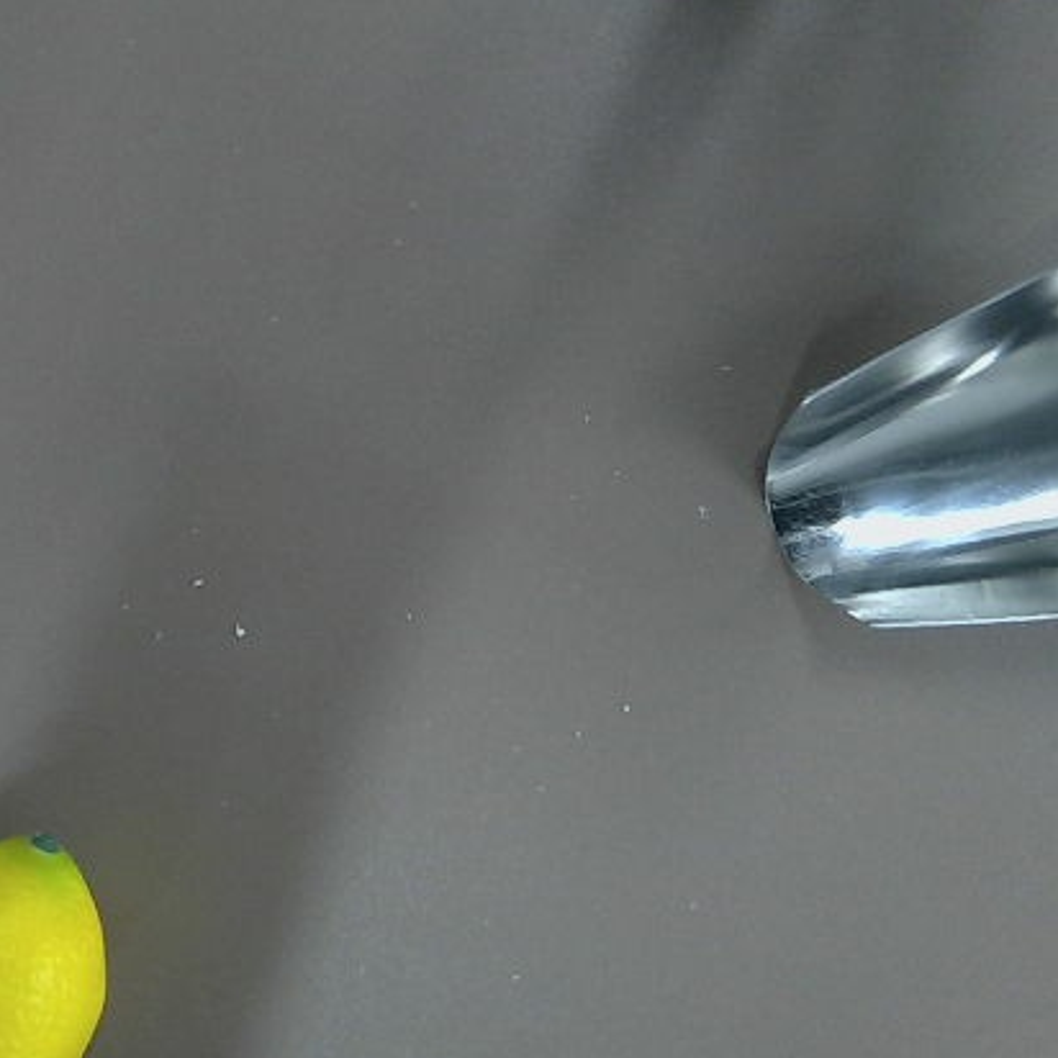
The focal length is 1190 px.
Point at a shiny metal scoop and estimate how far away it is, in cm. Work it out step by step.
Pixel: (1025, 466)
Opposite edges: (992, 301), (1010, 619)
Apparent span = sqrt((1010 - 992)^2 + (619 - 301)^2) = 319 px
Real span ≈ 9.0 cm
Distance from the camera = focal length * real span / apparent span = 1190 * 9.0 / 319 = 33.6 cm
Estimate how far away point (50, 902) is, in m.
0.32
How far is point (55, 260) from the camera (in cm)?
36.2
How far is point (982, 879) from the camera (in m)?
0.35
